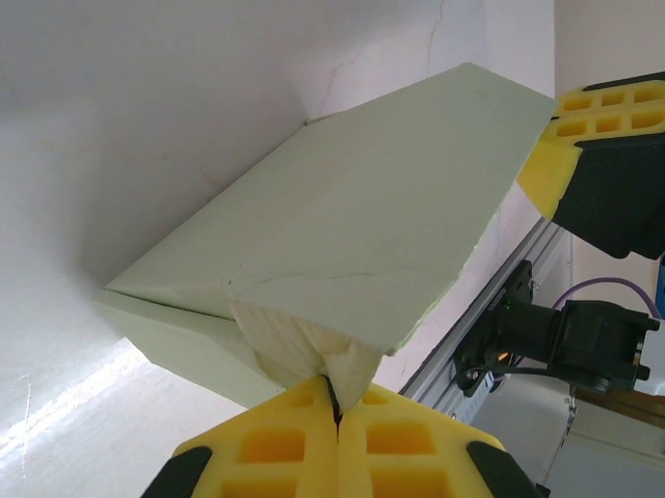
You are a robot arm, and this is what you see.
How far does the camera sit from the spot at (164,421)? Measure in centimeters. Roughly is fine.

I'd estimate 20 cm.

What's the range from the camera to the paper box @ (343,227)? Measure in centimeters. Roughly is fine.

I'd say 10 cm.

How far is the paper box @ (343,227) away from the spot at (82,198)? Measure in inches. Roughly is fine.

I'd say 5 in.

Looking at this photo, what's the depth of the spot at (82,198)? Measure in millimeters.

Estimated at 161 mm.

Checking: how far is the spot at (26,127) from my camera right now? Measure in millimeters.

Approximately 145 mm.

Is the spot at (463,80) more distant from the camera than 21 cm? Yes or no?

no

